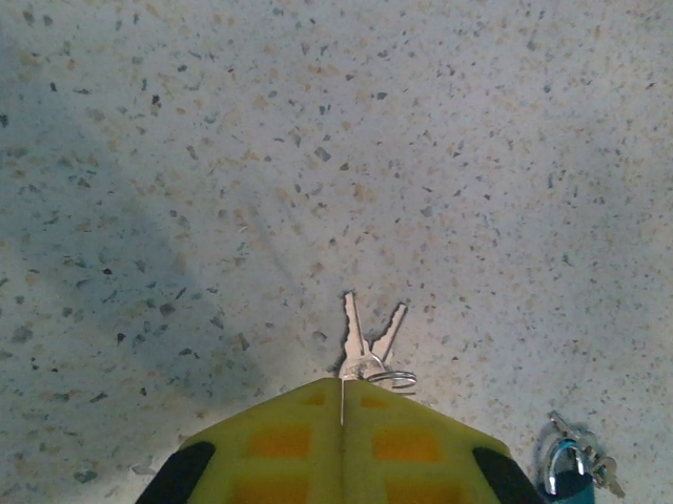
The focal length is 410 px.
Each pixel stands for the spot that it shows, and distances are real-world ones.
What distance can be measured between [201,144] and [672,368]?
239 mm

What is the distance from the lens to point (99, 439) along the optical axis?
9.3 cm

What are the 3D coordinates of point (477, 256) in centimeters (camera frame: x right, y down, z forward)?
(5.0, 0.2, 14.4)

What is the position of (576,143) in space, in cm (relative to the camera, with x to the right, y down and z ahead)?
(9.9, -4.5, 16.7)

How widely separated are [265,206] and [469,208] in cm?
7.2

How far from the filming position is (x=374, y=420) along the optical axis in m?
0.072

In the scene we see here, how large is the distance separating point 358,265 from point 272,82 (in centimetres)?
5.7

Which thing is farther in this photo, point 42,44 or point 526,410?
point 526,410

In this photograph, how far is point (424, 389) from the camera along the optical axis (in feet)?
0.439

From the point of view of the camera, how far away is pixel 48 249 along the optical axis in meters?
0.089

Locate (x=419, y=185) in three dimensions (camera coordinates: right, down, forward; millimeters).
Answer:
(27, -21, 132)

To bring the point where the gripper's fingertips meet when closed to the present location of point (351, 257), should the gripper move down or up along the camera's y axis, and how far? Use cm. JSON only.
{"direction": "up", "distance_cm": 3.2}

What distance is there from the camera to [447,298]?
0.452ft

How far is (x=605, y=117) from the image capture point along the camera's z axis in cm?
17.6

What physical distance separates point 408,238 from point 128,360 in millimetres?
85

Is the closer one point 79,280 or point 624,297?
point 79,280

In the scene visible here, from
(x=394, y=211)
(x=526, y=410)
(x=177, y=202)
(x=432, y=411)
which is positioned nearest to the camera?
(x=432, y=411)

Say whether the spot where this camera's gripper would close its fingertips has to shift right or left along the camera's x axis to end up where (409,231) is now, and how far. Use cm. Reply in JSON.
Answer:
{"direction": "right", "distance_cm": 2.2}

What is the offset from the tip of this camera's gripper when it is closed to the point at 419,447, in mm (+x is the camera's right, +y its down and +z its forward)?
(12, -2, -26)

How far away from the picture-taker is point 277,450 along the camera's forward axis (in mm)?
70

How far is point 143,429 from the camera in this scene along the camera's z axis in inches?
3.83

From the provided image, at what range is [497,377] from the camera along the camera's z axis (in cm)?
14.8

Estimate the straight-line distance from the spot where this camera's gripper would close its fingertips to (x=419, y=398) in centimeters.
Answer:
4.9

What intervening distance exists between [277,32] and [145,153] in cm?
4.9

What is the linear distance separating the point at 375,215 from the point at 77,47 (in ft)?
0.281

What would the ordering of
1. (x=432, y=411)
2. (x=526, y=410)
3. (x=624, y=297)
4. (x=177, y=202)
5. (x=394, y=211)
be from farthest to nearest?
(x=624, y=297)
(x=526, y=410)
(x=394, y=211)
(x=177, y=202)
(x=432, y=411)

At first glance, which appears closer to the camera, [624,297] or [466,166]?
[466,166]
